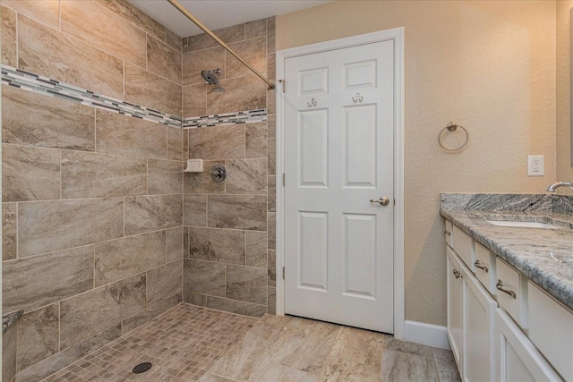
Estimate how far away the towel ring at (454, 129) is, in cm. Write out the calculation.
Edge pixels: (437, 137), (469, 137)
Physical size ≈ 21.4 cm
Apparent size = 469 − 437 = 32 px
Focal length ≈ 300 px
Distance from the camera = focal length × physical size ÷ apparent size = 300 × 21.4 ÷ 32 = 200.6 cm
